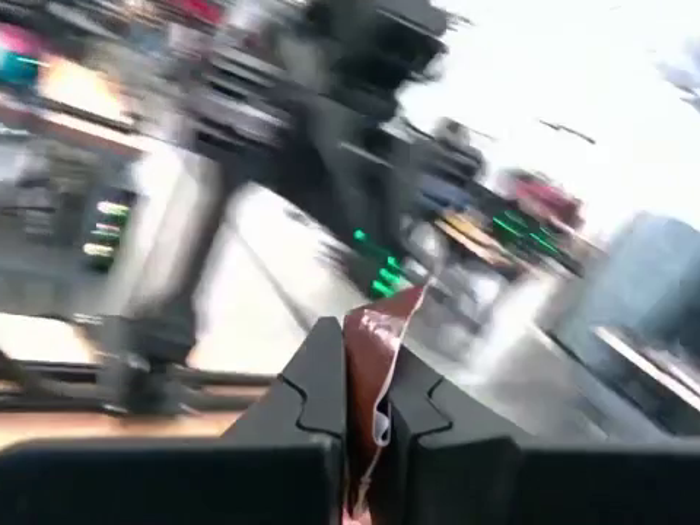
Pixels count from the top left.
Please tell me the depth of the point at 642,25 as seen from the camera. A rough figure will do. 369 cm
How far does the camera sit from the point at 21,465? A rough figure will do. 3 cm
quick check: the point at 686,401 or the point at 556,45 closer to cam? The point at 686,401
